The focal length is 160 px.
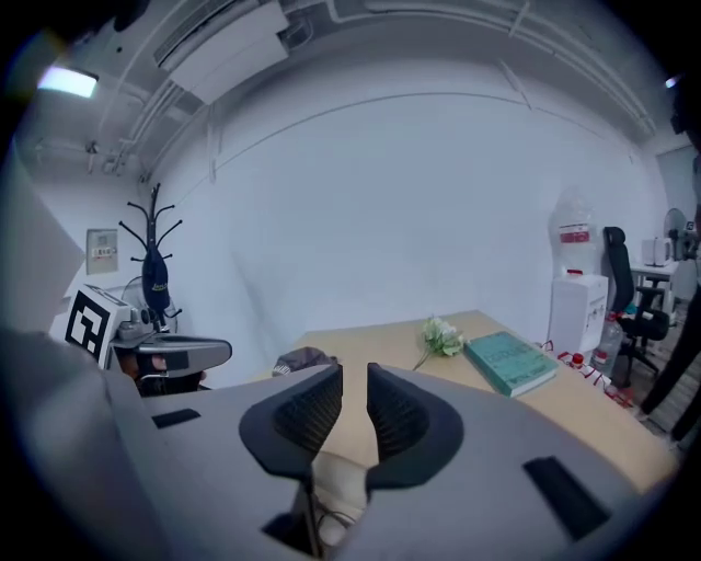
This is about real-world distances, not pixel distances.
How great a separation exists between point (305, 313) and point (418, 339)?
721mm

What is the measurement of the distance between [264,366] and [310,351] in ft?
3.073

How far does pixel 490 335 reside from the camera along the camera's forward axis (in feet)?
1.634

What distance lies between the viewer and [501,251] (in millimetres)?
814

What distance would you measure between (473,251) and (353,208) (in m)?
0.763

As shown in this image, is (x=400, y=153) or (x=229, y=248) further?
(x=229, y=248)

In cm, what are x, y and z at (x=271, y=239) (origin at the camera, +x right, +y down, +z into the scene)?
(-57.1, -28.9, 108.7)

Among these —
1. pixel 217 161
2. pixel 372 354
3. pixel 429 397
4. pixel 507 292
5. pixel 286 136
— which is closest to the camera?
pixel 429 397

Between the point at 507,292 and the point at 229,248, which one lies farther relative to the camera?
the point at 229,248

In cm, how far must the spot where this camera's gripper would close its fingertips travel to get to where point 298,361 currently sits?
51.6

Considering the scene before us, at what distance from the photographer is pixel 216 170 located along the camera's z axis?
3.905 feet

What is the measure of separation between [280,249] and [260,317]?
21.44 inches

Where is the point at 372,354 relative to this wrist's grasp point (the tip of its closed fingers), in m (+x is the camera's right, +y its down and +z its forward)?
(0.090, 0.246, 0.532)

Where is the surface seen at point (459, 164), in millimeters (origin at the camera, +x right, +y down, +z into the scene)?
(668, -722, 809)

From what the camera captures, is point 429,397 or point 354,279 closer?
point 429,397

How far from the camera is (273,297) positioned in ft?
3.673

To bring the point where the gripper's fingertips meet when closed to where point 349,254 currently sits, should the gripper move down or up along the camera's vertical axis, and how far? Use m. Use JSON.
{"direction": "up", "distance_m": 0.206}

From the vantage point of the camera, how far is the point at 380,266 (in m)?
0.952

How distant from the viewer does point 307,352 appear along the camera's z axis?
59.2 centimetres

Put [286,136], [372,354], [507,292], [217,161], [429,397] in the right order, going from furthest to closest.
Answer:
[217,161] → [286,136] → [507,292] → [372,354] → [429,397]

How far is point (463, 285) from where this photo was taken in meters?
0.876

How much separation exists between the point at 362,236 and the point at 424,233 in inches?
14.24

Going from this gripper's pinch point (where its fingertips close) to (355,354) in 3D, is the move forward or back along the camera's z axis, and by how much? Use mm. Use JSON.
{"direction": "forward", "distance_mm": 558}

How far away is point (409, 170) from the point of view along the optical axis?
873mm

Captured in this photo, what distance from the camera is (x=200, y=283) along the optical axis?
4.301 ft

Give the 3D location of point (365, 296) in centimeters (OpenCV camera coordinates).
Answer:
(7.7, 9.4, 98.2)

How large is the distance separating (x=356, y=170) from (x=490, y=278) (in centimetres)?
106.1
